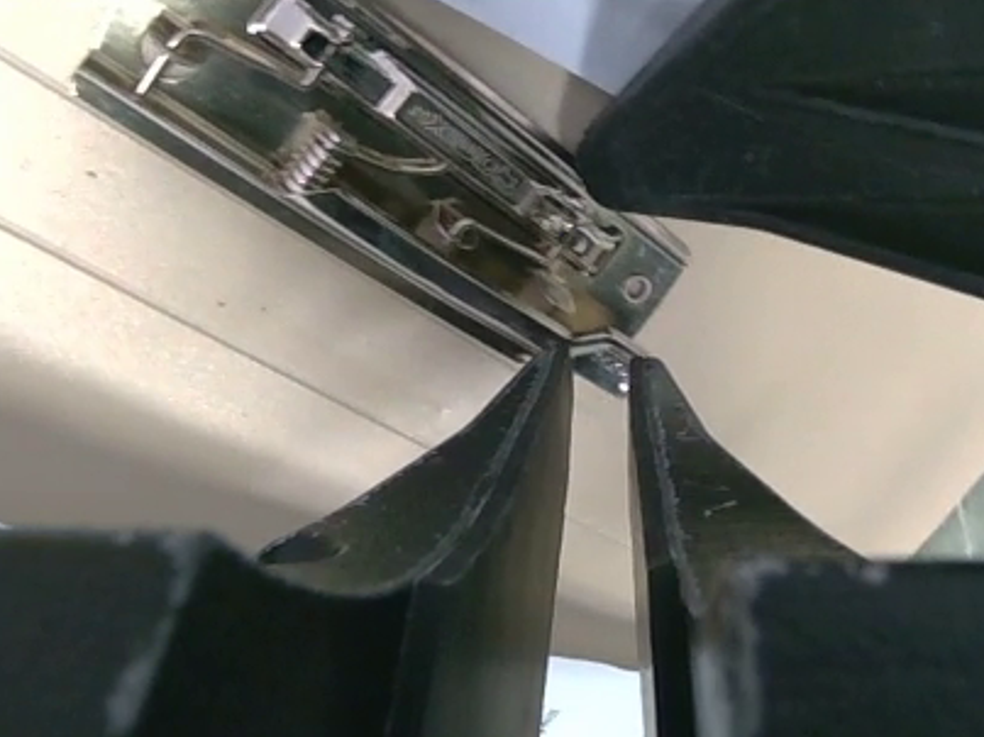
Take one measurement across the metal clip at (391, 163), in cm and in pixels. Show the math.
Actual size ≈ 3.5 cm
Opposite edges: (336, 253), (453, 64)
Size in pixels = √((453 - 336)² + (253 - 64)²) = 222 px
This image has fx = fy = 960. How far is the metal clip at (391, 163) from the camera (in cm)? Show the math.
Depth = focal length × actual size / size in pixels = 960 × 3.5 / 222 = 15.1 cm
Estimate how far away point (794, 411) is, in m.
0.201
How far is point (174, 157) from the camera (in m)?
0.136
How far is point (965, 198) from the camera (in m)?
0.132
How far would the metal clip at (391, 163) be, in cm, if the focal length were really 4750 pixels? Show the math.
Depth = focal length × actual size / size in pixels = 4750 × 3.5 / 222 = 74.9 cm
